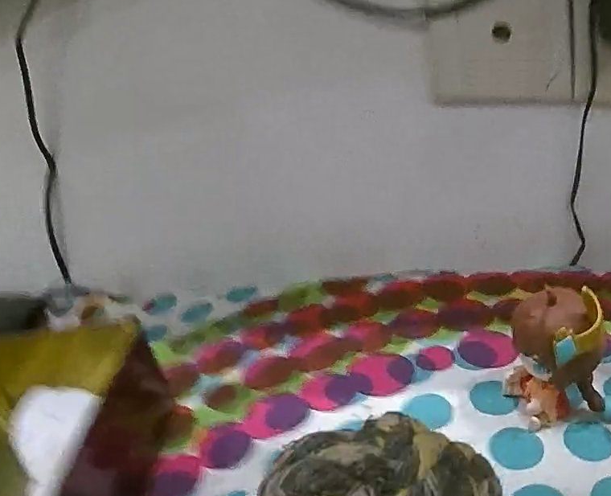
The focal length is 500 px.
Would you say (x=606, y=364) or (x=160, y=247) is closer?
(x=606, y=364)

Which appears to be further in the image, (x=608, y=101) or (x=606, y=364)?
(x=608, y=101)

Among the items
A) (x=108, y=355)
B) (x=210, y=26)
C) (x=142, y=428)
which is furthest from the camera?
(x=210, y=26)

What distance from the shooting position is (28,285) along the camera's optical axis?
0.411 m

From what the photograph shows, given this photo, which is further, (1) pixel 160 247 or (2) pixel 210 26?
(1) pixel 160 247

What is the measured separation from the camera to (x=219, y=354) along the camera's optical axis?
0.949ft

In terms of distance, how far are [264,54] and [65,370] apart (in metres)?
0.219

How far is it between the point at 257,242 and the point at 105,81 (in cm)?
16.3

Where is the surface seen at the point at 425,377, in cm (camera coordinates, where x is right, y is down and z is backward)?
(6.0, 6.4, -23.5)

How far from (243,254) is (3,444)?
20.9 cm

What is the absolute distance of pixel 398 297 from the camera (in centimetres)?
30.8

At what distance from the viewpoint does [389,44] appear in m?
0.276

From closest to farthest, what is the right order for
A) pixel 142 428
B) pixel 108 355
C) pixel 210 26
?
pixel 142 428 < pixel 108 355 < pixel 210 26

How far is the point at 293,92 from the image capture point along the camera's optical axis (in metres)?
0.300

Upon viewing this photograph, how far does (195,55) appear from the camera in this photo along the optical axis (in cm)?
30.0

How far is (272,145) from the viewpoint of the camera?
1.041ft

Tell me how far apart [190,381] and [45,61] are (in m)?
0.260

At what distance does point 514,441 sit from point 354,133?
0.203 m

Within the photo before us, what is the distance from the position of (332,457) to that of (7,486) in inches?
9.33

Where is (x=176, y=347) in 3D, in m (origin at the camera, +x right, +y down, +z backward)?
(-0.083, 0.060, -0.305)

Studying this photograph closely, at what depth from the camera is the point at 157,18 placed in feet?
0.958

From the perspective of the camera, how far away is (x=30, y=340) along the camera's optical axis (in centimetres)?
25.1

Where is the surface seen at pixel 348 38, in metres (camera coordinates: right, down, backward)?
(0.021, -0.128, -0.279)
